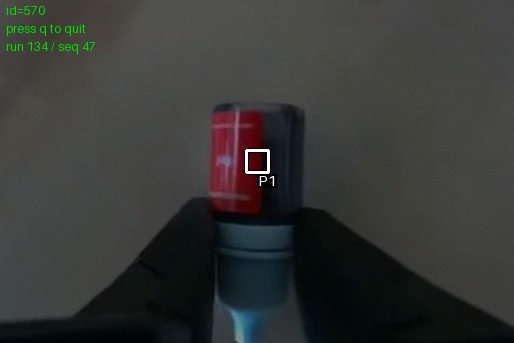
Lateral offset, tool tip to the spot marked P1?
left: 0.3 cm
